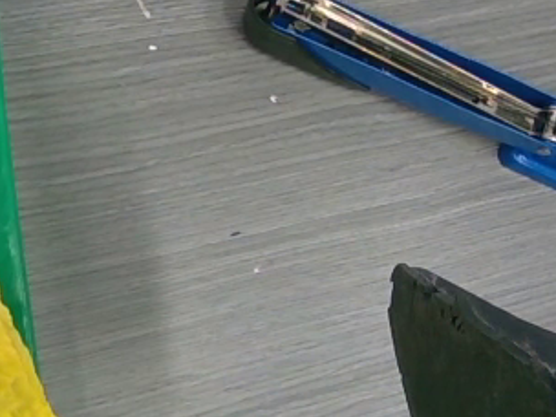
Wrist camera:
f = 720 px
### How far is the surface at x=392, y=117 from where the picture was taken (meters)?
0.327

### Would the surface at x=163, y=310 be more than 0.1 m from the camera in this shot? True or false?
True.

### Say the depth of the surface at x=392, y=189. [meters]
0.325

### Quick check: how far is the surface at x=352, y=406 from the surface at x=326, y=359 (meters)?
0.023

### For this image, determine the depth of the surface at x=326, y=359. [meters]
0.309

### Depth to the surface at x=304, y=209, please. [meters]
0.311

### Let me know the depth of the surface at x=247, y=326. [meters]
0.299

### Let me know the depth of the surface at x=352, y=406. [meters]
0.311

